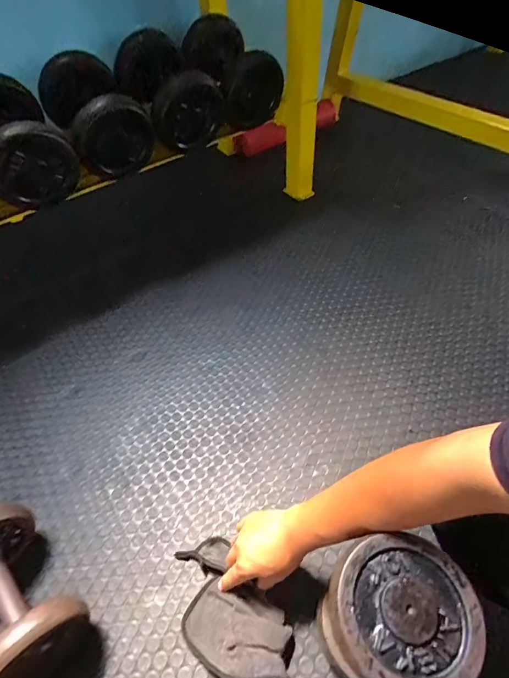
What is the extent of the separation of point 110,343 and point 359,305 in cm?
58.6

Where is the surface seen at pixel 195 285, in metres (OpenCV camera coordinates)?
(-0.150, -0.136, 0.976)

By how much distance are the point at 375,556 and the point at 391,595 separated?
3.5cm

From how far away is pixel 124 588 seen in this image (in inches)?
22.75

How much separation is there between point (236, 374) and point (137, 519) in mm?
323

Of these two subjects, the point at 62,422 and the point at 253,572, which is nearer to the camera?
the point at 253,572

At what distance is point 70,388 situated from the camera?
803 mm

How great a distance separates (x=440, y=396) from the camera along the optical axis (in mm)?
749

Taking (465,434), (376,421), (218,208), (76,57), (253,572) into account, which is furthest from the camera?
(218,208)

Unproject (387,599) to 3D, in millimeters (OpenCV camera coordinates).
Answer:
(129, 253, 373)

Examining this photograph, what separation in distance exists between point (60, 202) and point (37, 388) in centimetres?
40.5

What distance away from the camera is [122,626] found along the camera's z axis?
0.55 meters

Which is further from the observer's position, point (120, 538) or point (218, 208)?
point (218, 208)

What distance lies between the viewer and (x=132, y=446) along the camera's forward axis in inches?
28.27

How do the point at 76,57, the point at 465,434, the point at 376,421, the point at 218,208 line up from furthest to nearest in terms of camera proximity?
the point at 218,208
the point at 76,57
the point at 376,421
the point at 465,434

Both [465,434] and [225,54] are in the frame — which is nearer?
[465,434]

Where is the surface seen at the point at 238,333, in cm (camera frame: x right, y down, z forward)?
(-3.7, -1.2, 87.4)

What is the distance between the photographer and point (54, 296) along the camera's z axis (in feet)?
2.97

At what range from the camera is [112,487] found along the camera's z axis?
672mm

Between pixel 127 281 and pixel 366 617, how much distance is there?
86.6 cm

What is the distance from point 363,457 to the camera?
26.81 inches

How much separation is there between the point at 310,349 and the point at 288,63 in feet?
2.17

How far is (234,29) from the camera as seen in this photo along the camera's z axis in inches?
34.18
